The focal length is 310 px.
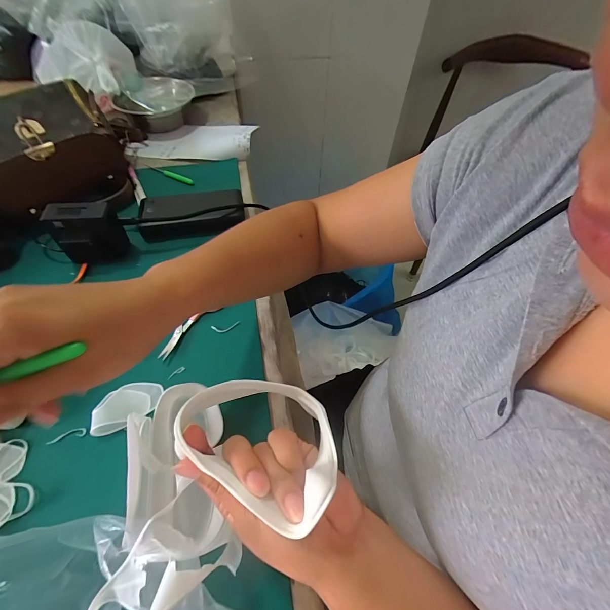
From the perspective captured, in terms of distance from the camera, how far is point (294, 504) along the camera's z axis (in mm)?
184

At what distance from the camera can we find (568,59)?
3.149ft

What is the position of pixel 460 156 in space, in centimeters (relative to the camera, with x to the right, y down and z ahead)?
(12.0, -11.5, 23.7)

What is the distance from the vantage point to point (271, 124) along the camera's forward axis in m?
0.912

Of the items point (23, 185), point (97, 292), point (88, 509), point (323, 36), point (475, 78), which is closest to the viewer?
point (97, 292)

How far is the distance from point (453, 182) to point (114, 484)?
409 mm

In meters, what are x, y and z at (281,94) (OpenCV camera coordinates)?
(-0.064, -0.572, 0.838)

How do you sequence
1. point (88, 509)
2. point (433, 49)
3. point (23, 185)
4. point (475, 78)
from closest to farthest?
point (88, 509) → point (23, 185) → point (433, 49) → point (475, 78)

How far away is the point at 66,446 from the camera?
299mm

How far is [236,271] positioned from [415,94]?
123.1cm

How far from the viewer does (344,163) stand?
1262 mm

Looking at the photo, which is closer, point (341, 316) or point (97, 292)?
point (97, 292)

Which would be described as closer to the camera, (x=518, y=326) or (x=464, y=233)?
(x=518, y=326)

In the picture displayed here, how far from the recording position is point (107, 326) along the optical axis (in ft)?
0.581

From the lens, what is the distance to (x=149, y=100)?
646mm

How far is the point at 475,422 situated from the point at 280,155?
107.9cm

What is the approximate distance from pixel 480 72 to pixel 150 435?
1.651m

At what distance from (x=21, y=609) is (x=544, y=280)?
40.6 centimetres

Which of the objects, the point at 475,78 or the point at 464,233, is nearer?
the point at 464,233

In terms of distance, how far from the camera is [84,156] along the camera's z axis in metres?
0.453

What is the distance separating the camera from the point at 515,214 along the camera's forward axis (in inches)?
8.42

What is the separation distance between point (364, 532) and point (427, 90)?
140.1 cm

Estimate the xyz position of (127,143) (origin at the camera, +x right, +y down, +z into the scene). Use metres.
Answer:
(-0.337, -0.307, 0.586)
